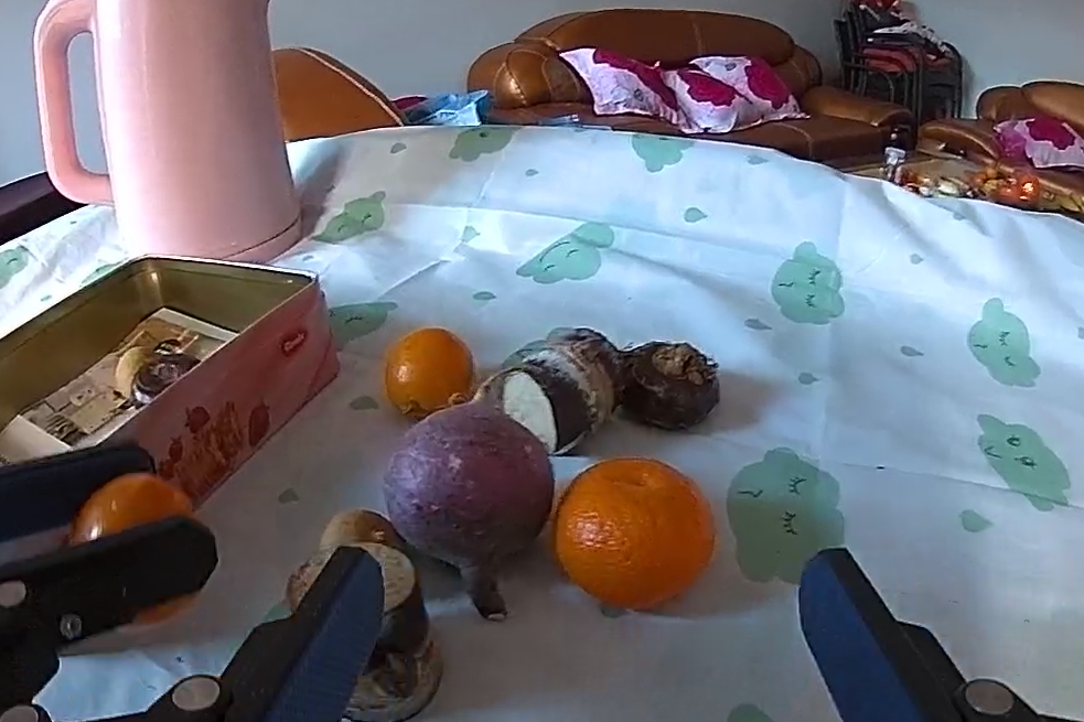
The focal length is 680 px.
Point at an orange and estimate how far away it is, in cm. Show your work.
Location: (632, 525)
Endpoints: (568, 488), (699, 575)
Size in pixels = √((699 − 568)² + (575 − 488)²) = 157 px
Actual size ≈ 4.5 cm
Depth = focal length × actual size / size in pixels = 680 × 4.5 / 157 = 19.5 cm
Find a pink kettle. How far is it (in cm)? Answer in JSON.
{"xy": [196, 176], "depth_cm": 37.4}
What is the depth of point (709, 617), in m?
0.190
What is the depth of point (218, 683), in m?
0.074
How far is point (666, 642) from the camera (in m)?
0.183
